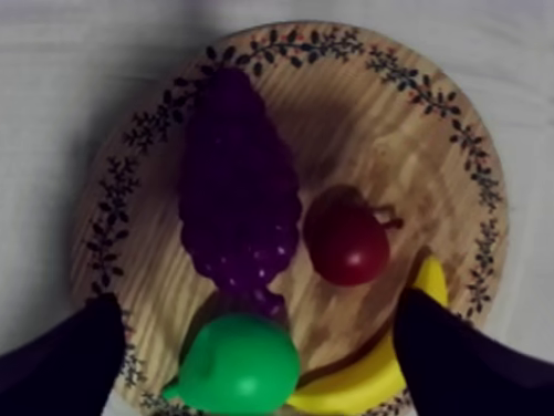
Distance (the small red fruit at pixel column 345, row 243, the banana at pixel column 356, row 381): 10.4 centimetres
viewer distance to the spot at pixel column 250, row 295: 21.4 centimetres
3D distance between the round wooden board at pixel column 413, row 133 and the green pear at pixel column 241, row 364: 17.8 centimetres
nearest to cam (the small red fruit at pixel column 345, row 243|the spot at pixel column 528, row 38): The small red fruit at pixel column 345, row 243
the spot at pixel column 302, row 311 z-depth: 28.0 centimetres
